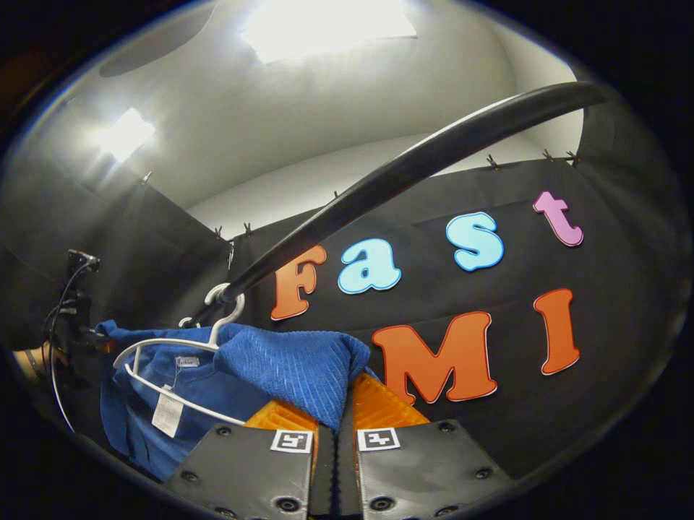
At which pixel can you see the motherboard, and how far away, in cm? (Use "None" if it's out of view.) None
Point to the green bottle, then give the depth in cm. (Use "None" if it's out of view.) None
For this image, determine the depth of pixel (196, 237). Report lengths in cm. 105.1
